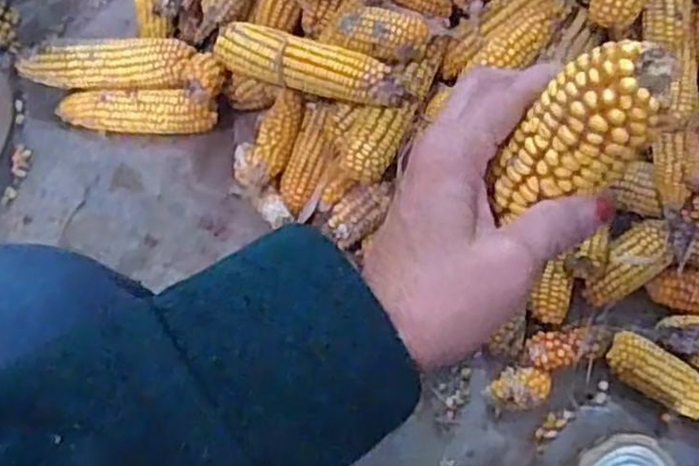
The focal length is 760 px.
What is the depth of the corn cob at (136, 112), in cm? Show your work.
Opposite edges: (55, 112), (217, 112)
Real size ~ 15.7 cm
Size in the image = 217 - 55 = 162 px
Depth = focal length * real size / size in the image = 760 * 15.7 / 162 = 73.7 cm
